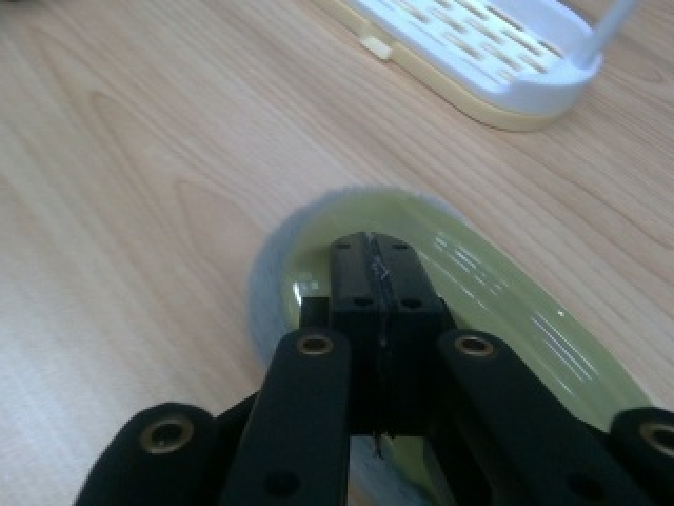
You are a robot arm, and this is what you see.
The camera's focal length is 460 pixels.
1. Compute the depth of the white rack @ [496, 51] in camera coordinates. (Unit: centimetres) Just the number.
21.2
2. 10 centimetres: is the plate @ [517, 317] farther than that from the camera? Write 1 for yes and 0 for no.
1
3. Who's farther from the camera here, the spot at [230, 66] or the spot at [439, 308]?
spot at [230, 66]
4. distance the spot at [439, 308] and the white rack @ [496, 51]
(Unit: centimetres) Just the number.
17.5
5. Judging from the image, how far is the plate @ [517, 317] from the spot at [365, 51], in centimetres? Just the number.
14.3
